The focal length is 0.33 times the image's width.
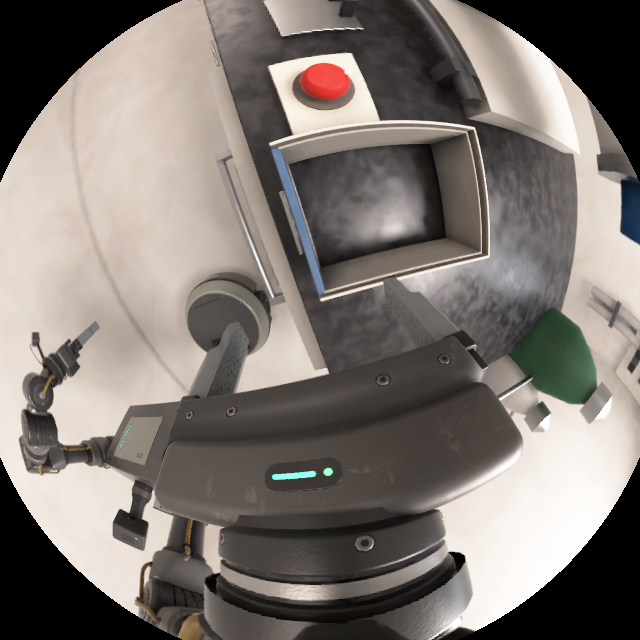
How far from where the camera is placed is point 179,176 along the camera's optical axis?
0.848m

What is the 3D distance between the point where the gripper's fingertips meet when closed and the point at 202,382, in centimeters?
8.9

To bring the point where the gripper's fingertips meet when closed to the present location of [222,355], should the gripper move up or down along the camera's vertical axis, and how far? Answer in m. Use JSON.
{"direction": "down", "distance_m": 0.028}

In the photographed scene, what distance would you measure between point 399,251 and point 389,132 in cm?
20.7

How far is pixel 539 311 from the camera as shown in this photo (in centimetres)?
49.6

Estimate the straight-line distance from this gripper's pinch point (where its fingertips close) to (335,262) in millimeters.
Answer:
253

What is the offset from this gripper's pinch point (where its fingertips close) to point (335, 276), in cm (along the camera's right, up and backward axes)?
(3.0, 6.1, -16.8)

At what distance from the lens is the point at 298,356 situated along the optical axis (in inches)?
62.85

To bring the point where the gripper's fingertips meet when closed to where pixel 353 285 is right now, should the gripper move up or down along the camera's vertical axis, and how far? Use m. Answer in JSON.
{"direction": "up", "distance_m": 0.043}

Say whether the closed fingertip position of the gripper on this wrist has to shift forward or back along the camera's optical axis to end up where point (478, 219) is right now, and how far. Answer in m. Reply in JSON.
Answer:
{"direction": "forward", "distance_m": 0.086}

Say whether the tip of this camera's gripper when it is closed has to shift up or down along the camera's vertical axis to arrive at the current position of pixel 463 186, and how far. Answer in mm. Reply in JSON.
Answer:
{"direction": "up", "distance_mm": 212}

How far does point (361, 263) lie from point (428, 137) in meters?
0.254

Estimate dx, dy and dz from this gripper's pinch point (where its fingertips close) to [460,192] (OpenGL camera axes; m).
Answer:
(0.243, 0.209, -0.099)

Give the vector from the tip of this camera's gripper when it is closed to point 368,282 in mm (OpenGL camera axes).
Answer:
(75, 47, -135)

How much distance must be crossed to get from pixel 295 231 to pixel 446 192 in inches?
11.41

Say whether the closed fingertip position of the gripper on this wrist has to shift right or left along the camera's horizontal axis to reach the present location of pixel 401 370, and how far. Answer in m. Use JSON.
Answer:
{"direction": "right", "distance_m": 0.031}

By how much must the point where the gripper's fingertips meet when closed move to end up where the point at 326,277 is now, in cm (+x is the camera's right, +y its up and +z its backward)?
(1.6, 6.1, -17.5)

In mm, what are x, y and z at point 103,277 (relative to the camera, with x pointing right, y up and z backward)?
(-1735, 341, -1012)

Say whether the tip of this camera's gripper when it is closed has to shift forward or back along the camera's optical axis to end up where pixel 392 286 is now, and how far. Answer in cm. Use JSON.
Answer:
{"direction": "back", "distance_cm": 2.2}

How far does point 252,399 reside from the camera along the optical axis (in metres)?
0.065
